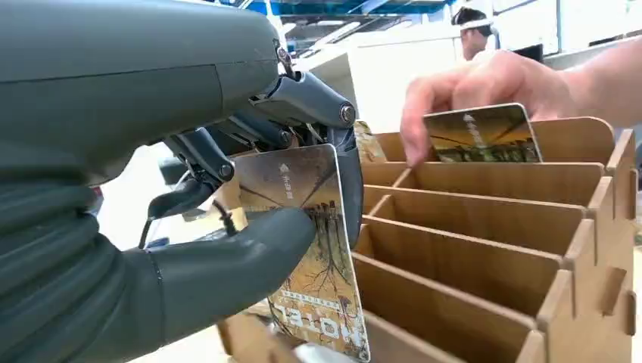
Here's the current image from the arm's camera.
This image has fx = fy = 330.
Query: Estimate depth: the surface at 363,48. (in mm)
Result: 420
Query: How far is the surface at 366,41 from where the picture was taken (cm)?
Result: 42.2
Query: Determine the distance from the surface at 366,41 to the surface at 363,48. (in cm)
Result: 1.0
